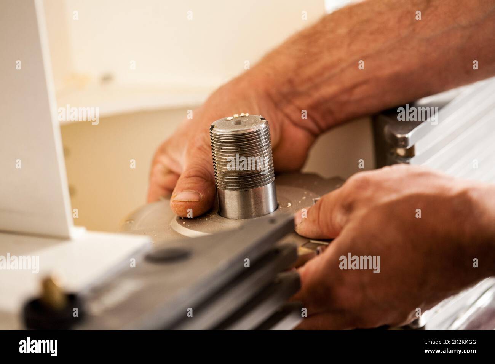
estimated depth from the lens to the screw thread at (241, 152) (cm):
40.2
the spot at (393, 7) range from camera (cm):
53.2
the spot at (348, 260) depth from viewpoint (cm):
37.1
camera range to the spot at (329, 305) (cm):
37.3
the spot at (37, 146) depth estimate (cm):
33.8
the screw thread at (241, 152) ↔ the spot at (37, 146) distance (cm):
10.7
